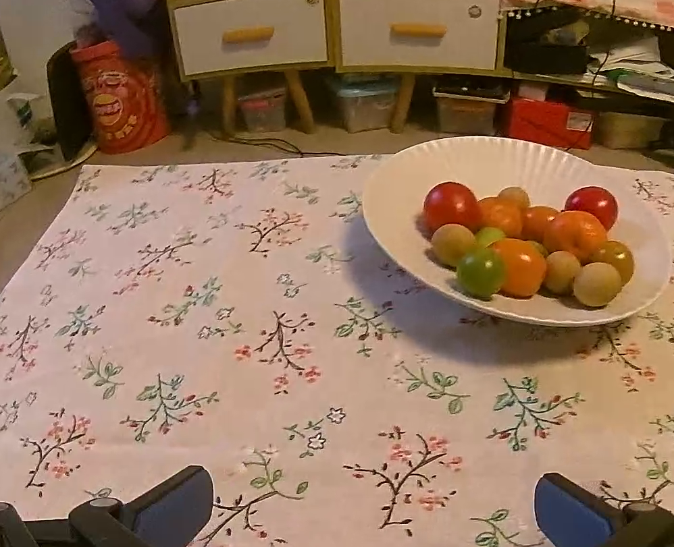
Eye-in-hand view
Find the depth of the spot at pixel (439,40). 105.4 cm
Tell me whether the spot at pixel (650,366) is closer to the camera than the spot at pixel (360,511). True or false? false
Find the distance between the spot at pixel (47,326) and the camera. 32.2 cm
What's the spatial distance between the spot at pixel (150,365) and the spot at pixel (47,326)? 10.7 cm
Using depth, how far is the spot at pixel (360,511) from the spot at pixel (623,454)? 13.6 cm
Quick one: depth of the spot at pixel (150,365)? 28.6 cm
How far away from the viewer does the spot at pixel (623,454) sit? 21.1 cm
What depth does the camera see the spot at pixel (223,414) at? 25.7 cm
